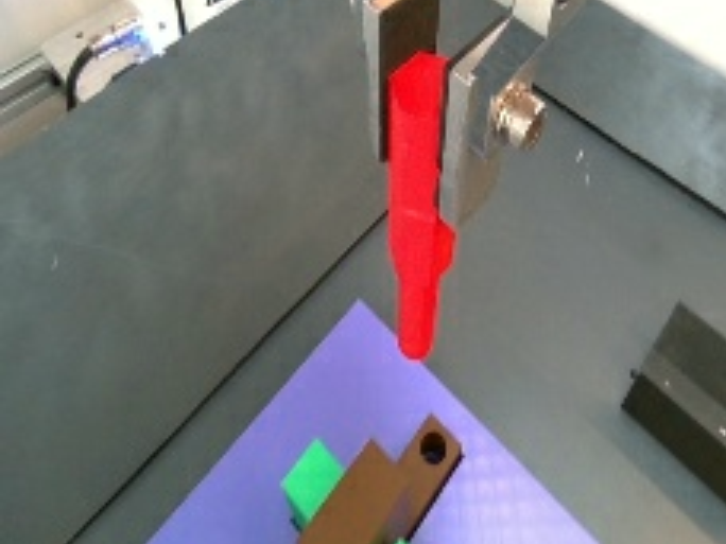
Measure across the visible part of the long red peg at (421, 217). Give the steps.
True size ≈ 10.0 cm
Endpoints: (421, 55), (421, 357)
Apparent size = 357 - 55 = 302 px
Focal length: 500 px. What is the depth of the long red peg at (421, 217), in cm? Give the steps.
Distance from the camera = focal length · true size / apparent size = 500 · 10.0 / 302 = 16.6 cm
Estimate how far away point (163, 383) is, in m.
0.420
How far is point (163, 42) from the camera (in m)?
0.570
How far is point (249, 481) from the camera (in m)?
0.355
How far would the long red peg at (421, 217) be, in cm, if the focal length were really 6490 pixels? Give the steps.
Distance from the camera = focal length · true size / apparent size = 6490 · 10.0 / 302 = 214.9 cm
